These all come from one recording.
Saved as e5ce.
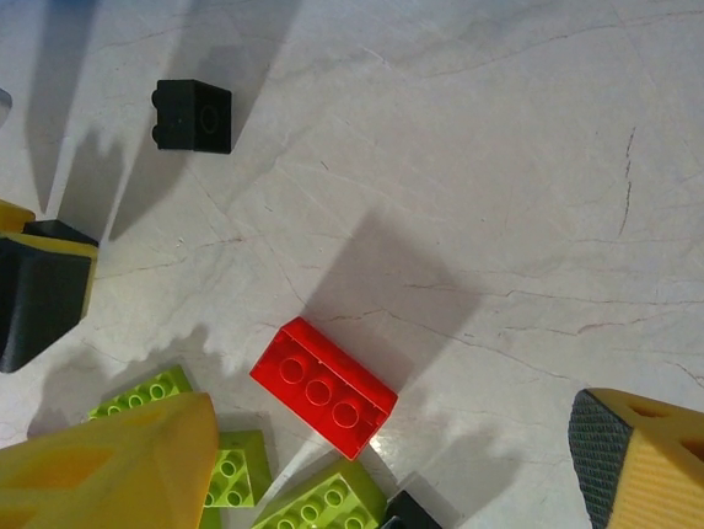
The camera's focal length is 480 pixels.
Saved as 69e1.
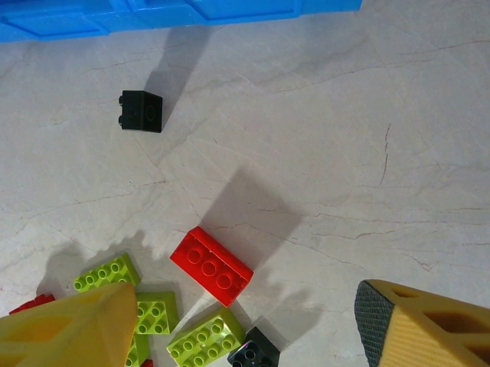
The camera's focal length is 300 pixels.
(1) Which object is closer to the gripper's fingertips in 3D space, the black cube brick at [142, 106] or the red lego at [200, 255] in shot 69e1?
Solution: red lego
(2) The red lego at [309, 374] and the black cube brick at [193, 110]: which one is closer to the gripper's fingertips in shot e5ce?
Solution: red lego
